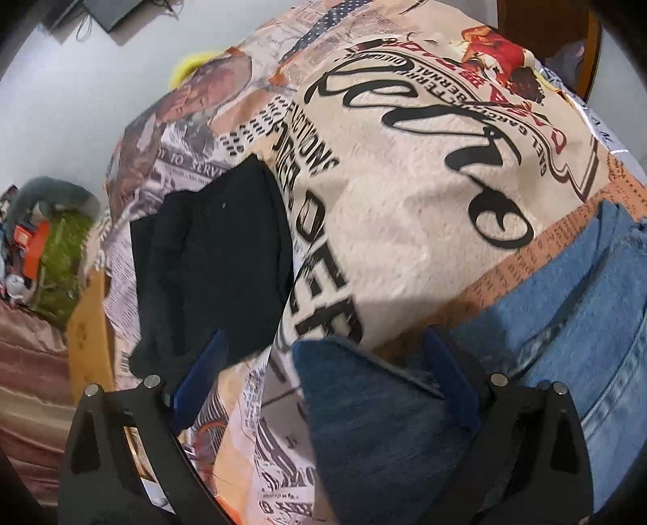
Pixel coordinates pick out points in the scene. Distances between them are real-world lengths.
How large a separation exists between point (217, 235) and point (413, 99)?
0.799 ft

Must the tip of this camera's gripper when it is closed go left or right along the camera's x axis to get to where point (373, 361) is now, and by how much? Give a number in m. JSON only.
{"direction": "right", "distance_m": 0.022}

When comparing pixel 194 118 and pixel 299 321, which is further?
pixel 194 118

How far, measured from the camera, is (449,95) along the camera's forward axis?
150mm

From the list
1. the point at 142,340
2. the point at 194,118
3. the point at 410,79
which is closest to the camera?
the point at 410,79

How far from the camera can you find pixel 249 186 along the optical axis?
0.271 meters

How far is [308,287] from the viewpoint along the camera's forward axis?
0.140 meters

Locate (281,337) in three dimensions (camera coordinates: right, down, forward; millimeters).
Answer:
(-27, 48, 148)

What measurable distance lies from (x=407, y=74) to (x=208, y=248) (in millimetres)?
275

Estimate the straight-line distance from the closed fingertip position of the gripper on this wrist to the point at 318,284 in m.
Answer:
0.023

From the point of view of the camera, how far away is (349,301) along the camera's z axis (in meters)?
0.122

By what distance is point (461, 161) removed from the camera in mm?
121

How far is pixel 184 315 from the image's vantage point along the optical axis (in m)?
0.252

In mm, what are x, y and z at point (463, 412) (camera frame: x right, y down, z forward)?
(50, 54, 67)

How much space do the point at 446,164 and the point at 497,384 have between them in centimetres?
11.4

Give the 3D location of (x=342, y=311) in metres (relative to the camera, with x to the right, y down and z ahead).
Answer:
(0.009, 0.026, 0.122)

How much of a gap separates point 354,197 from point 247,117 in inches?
11.75

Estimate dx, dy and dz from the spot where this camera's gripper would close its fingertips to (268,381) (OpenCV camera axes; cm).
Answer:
(-3.8, 4.8, 2.3)

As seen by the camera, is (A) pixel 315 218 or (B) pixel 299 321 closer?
(B) pixel 299 321

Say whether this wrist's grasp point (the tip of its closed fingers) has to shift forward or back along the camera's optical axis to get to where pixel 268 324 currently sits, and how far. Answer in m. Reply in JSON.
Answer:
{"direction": "forward", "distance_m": 0.068}

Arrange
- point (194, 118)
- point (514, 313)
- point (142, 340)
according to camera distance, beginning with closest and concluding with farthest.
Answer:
1. point (514, 313)
2. point (142, 340)
3. point (194, 118)

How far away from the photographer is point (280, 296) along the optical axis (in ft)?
0.641

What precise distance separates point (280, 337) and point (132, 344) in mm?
282

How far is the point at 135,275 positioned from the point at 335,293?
0.312 meters

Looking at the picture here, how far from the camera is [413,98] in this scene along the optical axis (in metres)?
0.147

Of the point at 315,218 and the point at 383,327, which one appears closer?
the point at 383,327

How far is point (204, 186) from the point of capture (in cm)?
32.4
